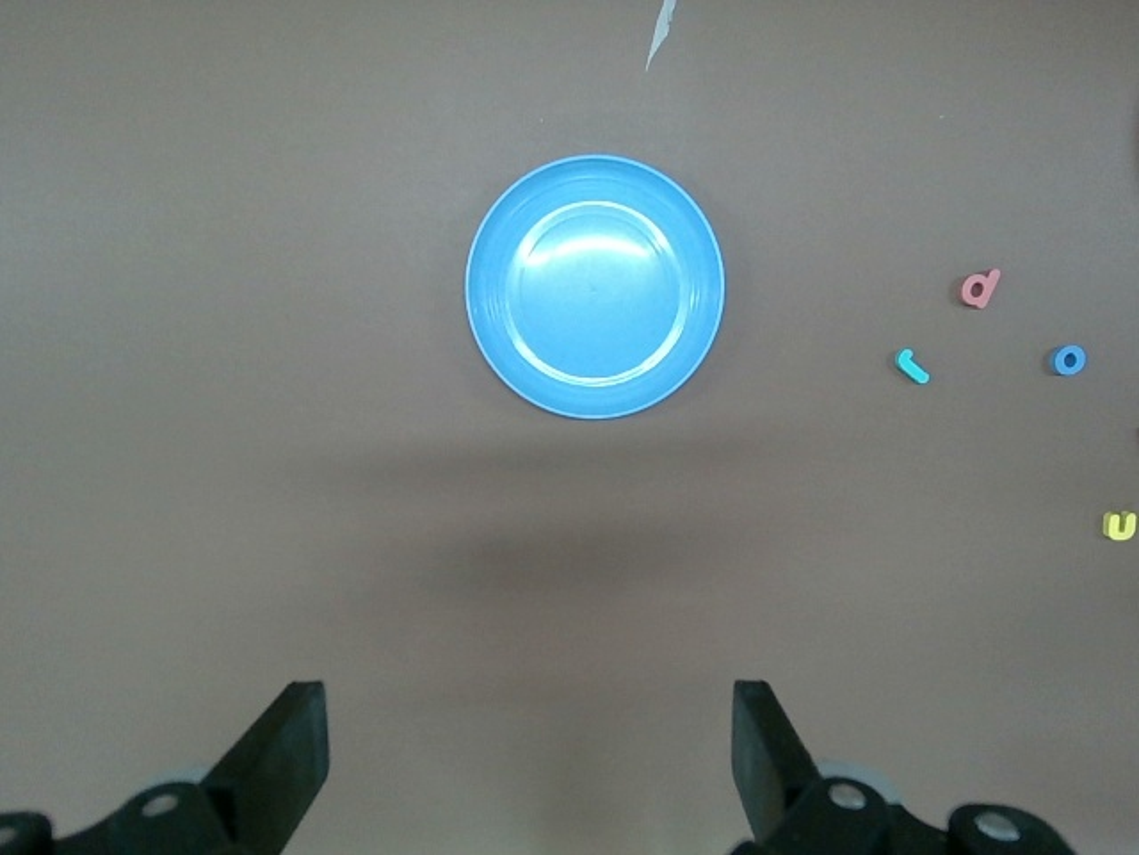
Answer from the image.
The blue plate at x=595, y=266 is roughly 19.6 cm across.
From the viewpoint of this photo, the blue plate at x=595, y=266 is 53.8 cm away.
